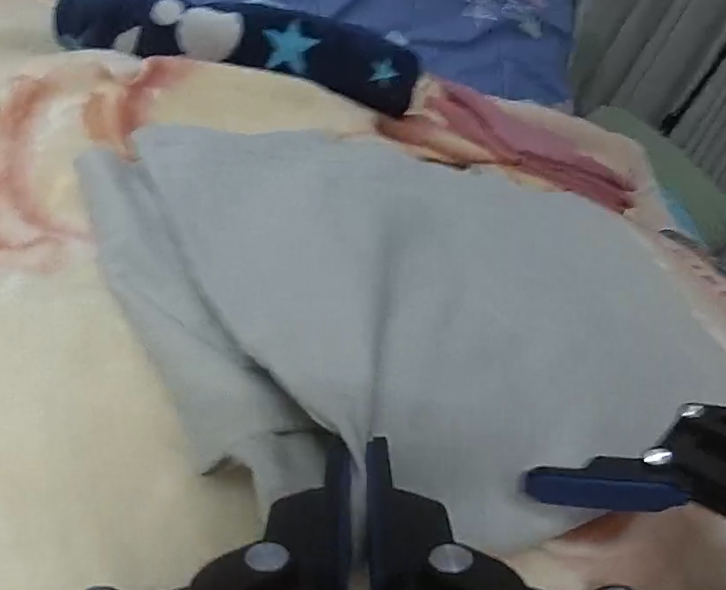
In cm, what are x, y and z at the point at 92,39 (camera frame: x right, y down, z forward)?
(-25.3, -24.4, 42.3)

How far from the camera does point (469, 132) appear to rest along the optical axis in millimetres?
632

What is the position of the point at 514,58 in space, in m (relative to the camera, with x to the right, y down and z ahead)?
(0.383, -0.599, 1.235)

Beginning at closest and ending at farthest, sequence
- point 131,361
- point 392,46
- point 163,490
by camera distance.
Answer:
point 163,490 < point 131,361 < point 392,46

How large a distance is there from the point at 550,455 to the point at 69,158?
0.904 ft

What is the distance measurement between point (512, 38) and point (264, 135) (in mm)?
1143

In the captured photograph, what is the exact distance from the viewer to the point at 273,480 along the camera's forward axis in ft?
0.489

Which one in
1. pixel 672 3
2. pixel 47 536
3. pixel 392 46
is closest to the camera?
pixel 47 536

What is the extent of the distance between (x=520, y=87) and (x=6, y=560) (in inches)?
54.07

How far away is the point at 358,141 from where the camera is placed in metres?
0.387

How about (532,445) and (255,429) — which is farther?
(532,445)

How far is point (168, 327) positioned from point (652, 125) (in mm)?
1633

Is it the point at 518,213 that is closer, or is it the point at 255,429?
the point at 255,429

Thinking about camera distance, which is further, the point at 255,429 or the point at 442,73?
the point at 442,73

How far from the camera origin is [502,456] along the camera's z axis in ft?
0.653

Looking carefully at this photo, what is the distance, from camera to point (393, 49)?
50.2cm

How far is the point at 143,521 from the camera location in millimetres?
139

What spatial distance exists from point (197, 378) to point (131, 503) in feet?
0.159

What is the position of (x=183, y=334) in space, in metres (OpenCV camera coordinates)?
(-0.063, 0.014, 0.184)

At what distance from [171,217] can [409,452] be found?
0.142 metres

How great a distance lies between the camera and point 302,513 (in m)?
0.098

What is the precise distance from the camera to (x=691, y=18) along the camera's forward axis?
49.01 inches

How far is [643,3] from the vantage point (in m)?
1.389
